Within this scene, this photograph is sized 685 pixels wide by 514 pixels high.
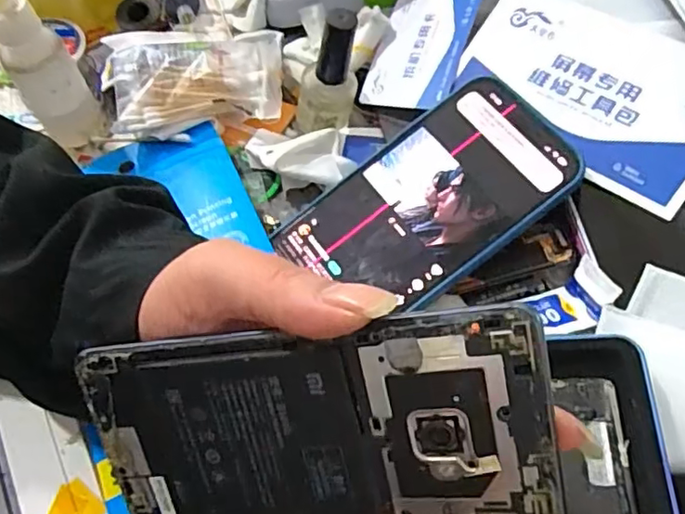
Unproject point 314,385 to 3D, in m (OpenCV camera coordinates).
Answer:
(-0.009, 0.040, 0.185)

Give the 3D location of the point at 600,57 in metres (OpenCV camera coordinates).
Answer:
(0.134, -0.103, 0.324)

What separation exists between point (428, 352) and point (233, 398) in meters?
0.067

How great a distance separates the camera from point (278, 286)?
17.5 centimetres

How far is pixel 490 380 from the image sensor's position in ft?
0.557

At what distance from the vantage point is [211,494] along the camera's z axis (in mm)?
209

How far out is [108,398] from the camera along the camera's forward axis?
0.208 m

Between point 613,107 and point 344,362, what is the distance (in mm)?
218

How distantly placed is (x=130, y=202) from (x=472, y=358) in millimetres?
153

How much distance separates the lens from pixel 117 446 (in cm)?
21.4

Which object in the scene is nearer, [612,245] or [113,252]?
[113,252]

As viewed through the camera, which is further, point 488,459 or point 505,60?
point 505,60

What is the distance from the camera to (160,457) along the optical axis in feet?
0.692

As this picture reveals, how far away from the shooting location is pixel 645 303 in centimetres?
26.6

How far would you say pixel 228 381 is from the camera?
19.3 cm

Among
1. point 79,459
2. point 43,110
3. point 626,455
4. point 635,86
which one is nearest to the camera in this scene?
point 626,455

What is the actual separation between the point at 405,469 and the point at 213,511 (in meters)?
0.076

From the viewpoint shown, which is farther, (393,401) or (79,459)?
(79,459)

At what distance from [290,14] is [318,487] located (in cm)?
30.2

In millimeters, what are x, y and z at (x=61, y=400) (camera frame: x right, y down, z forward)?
(-118, 60, 247)

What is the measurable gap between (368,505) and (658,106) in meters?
0.243

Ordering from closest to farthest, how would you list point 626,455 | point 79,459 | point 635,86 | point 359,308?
point 359,308 < point 626,455 < point 79,459 < point 635,86

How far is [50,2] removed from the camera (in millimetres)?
397
